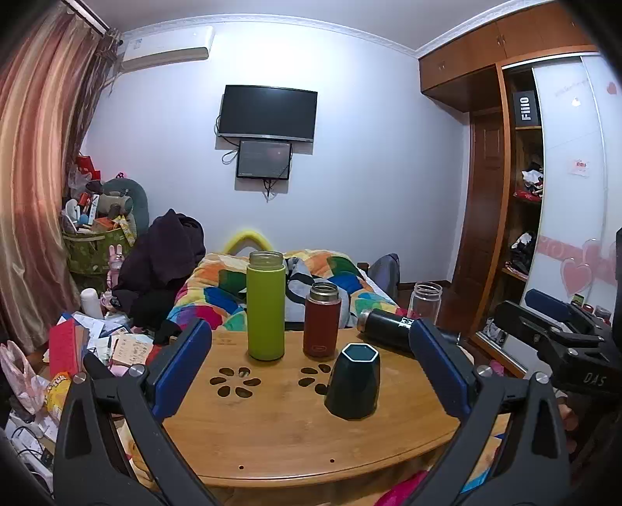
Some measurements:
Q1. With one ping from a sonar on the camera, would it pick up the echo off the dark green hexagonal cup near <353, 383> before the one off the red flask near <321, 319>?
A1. yes

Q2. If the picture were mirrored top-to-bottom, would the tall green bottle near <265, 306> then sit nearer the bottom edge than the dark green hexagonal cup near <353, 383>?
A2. yes

